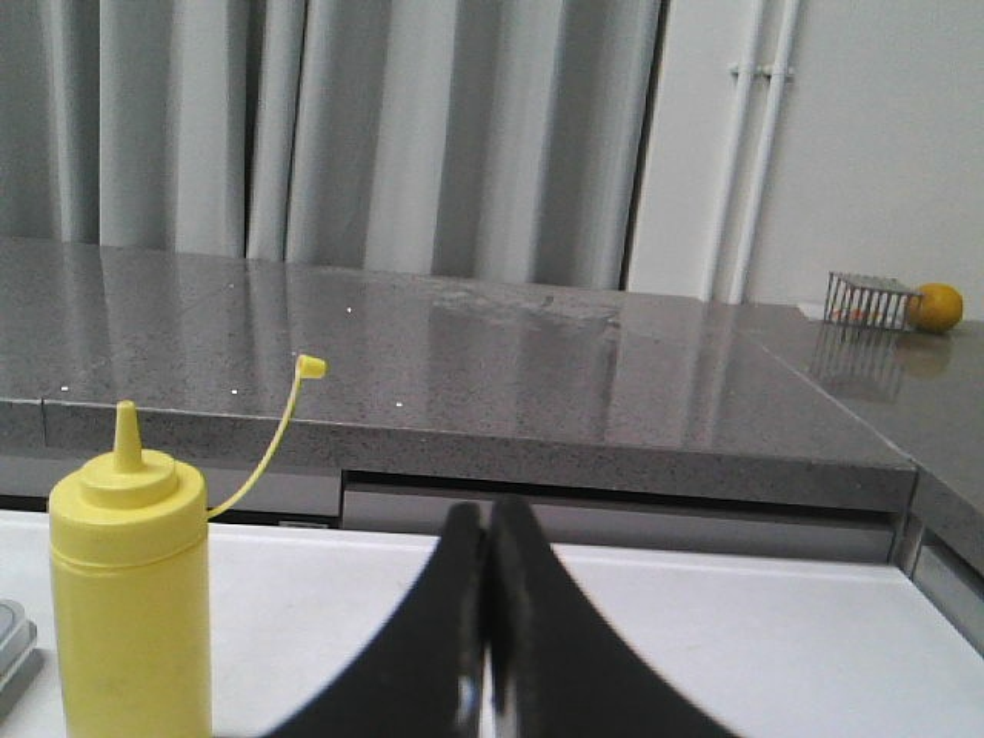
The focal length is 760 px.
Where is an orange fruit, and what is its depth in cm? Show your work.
Location: (934, 308)
Edge pixels: (937, 283), (937, 332)
Size in pixels = 332 - 283 = 49 px
Real size ~ 6.9 cm
Depth = focal length * real size / size in pixels = 760 * 6.9 / 49 = 107.0 cm
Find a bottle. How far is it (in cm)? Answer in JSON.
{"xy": [131, 591], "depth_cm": 31.0}
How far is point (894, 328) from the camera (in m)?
1.09
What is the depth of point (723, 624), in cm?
53.6
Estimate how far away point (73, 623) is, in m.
0.31
